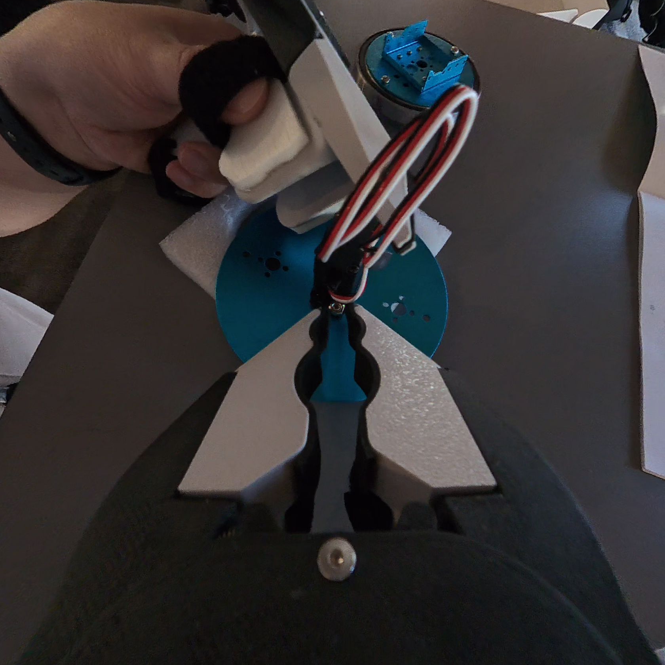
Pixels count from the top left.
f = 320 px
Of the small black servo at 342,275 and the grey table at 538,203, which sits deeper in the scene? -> the grey table
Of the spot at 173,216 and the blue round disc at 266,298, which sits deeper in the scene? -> the spot at 173,216
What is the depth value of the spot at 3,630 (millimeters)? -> 119 mm
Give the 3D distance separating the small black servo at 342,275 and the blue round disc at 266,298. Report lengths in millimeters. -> 48 mm
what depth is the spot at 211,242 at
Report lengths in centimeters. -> 17 cm
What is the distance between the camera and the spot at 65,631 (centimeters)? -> 5 cm
